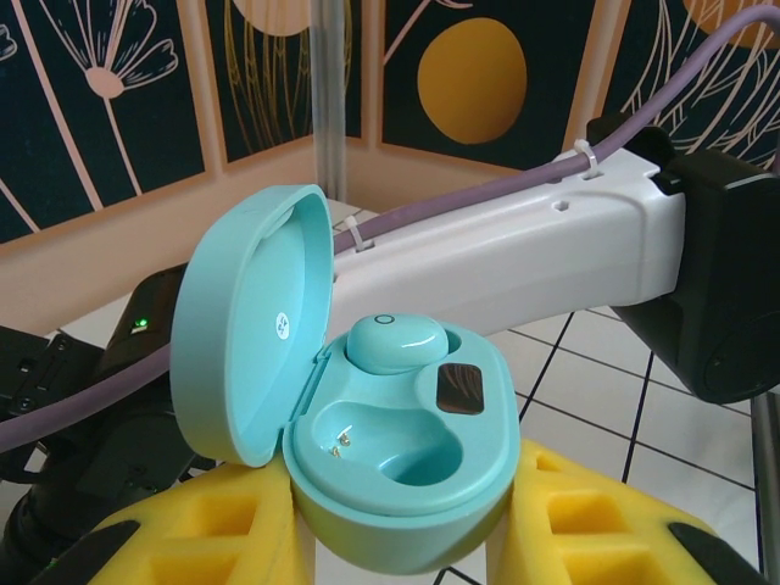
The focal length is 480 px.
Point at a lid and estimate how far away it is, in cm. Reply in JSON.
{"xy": [252, 305], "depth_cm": 8.7}
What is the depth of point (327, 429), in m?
0.082
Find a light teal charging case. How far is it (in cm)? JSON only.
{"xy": [358, 456], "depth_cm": 7.9}
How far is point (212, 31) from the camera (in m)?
0.629
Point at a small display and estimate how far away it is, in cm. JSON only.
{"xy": [458, 386], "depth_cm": 8.9}
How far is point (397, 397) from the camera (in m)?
0.088
